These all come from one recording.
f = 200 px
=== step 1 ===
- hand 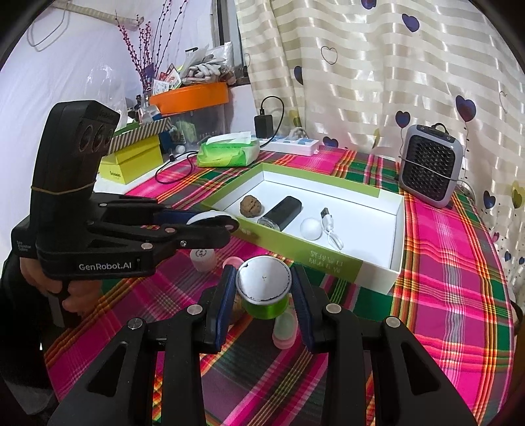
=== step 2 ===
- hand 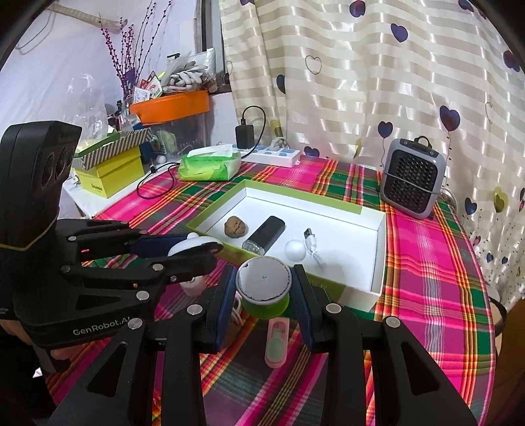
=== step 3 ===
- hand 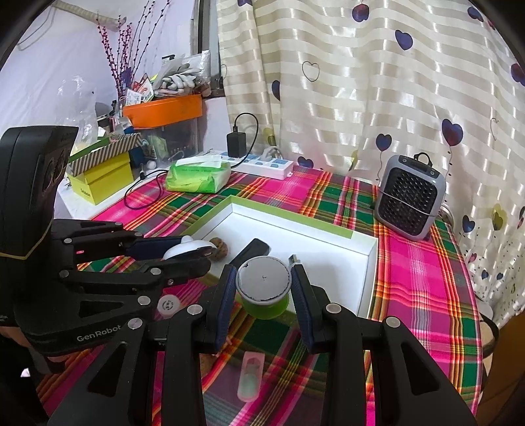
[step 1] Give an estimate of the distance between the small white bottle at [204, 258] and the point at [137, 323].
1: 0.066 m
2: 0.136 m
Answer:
2
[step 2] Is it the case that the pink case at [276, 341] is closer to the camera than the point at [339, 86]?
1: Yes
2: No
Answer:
1
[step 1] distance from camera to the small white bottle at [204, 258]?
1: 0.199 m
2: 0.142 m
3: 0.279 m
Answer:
1
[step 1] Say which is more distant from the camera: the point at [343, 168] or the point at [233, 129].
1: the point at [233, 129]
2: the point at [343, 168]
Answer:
1
